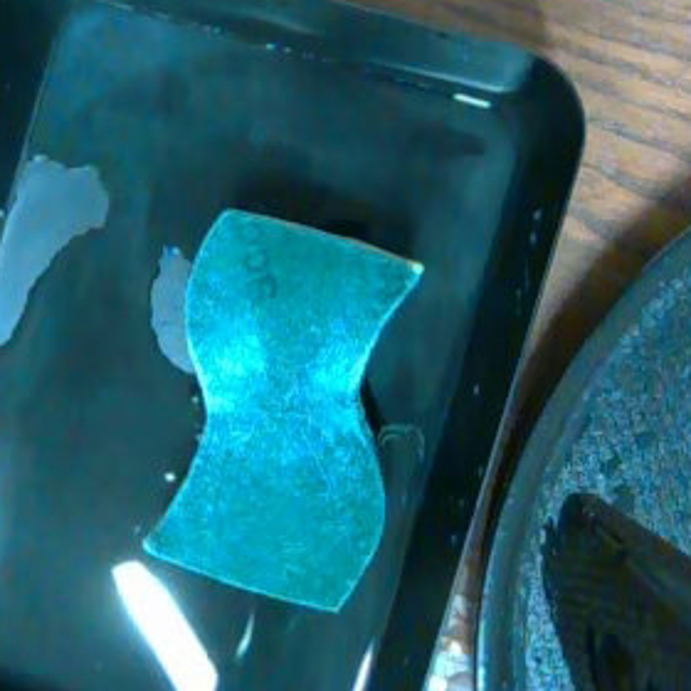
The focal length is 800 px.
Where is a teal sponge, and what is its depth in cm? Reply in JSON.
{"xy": [285, 410], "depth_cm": 24.8}
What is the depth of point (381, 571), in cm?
27.3
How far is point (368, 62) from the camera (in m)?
0.276
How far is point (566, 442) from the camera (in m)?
0.264
